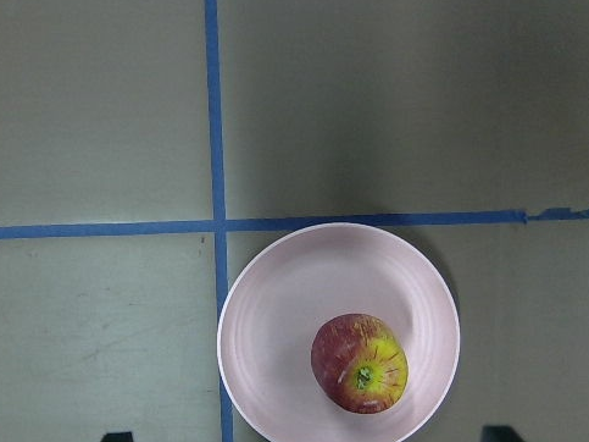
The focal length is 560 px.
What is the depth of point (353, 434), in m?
0.480
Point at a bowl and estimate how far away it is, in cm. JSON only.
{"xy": [324, 271], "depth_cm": 47.0}
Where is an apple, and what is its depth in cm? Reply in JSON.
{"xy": [357, 354], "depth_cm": 41.2}
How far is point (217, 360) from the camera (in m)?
0.457
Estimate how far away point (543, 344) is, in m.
0.489
